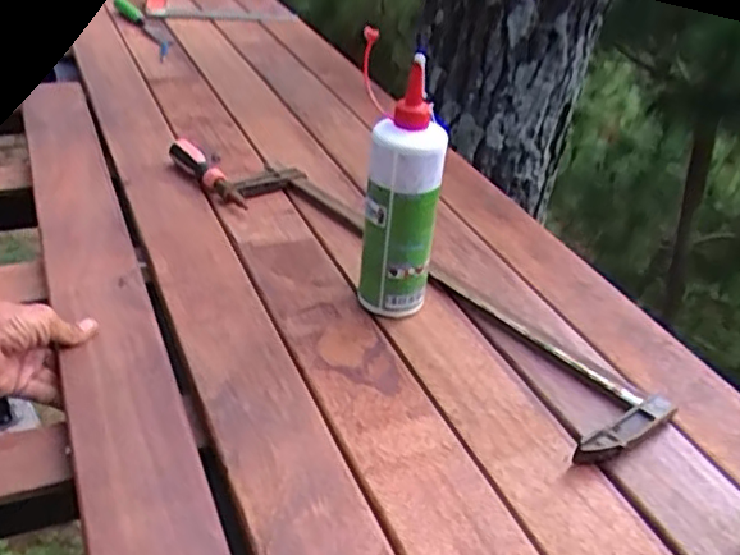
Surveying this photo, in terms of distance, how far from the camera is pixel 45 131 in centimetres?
100.2

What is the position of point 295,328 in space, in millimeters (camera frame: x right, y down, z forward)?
(-70, 47, 704)

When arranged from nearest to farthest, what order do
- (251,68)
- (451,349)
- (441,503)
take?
1. (441,503)
2. (451,349)
3. (251,68)

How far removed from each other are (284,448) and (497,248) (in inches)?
15.12

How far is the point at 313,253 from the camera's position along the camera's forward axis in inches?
32.30

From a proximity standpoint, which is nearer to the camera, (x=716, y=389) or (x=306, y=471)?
(x=306, y=471)

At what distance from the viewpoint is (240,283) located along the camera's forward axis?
0.757 metres

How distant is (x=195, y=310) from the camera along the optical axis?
28.11 inches

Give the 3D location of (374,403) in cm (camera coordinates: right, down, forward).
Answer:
(0.4, 10.5, 62.9)

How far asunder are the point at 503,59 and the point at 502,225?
2.099 feet

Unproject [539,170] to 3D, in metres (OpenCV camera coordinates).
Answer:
(0.330, -0.208, 1.474)

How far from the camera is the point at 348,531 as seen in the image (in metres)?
0.522

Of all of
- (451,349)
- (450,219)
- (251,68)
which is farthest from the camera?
(251,68)

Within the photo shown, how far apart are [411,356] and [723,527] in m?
0.281

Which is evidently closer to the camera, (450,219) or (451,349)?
(451,349)

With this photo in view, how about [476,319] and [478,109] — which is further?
[478,109]

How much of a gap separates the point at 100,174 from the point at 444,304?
46.0 cm

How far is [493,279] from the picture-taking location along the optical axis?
0.801 meters

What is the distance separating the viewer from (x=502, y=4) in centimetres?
134.7

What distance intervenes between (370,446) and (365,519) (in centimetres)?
6.7

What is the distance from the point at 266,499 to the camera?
0.533m

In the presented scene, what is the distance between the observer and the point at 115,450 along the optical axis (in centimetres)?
55.8

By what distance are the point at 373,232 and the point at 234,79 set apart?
2.073 feet
